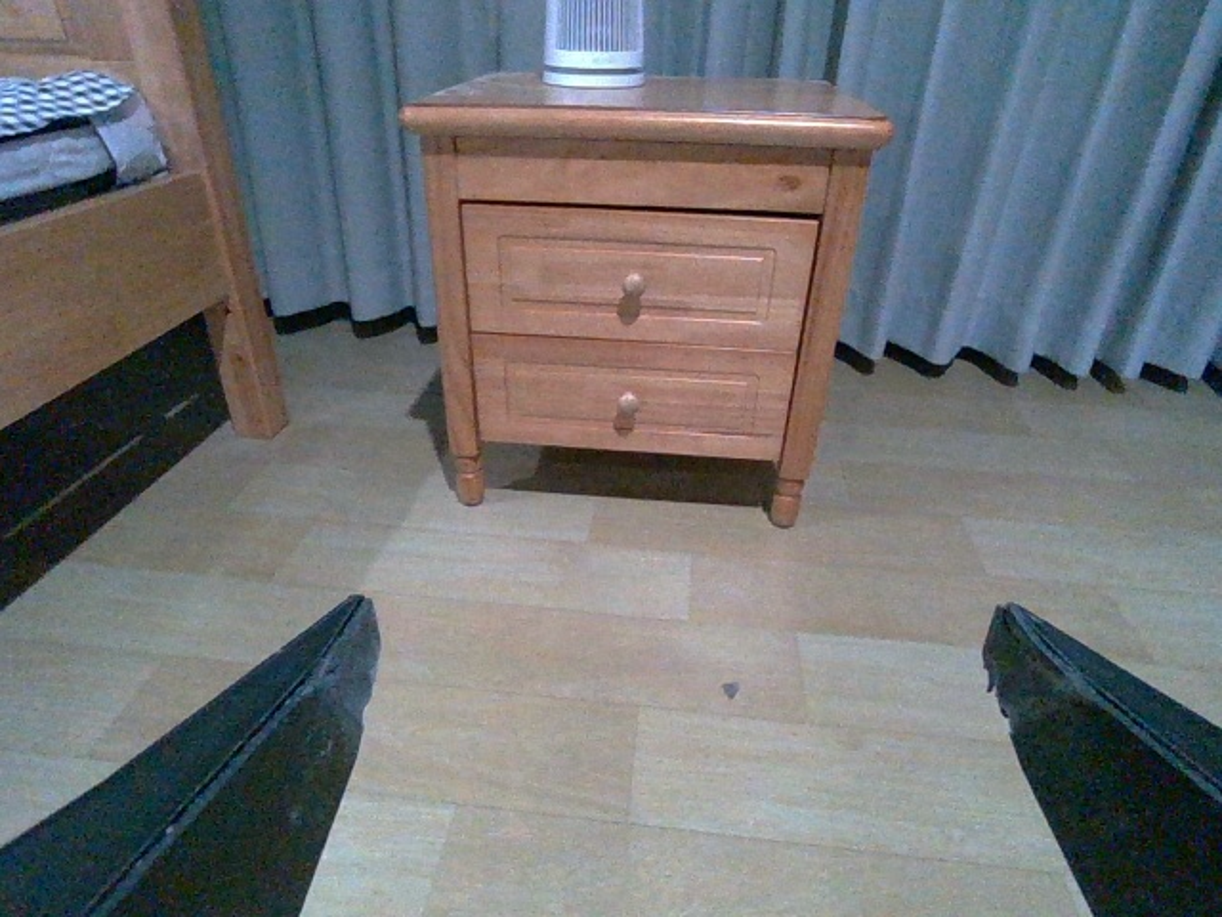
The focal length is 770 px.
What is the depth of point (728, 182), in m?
0.74
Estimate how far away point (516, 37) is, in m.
1.00
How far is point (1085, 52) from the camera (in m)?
1.03
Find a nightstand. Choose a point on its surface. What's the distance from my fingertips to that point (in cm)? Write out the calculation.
Where the fingertips would meet: at (677, 630), depth ≈ 10.2 cm
Nightstand: at (648, 176), depth ≈ 74.2 cm
Forward = object depth − fingertip depth = 74.2 − 10.2 = 64.0 cm
Right of the fingertips ≈ 2.8 cm
Down from the fingertips ≈ -30.7 cm
Distance = √(forward² + right² + down²) = √(64.0² + 2.8² + (-30.7)²) = 71.0 cm
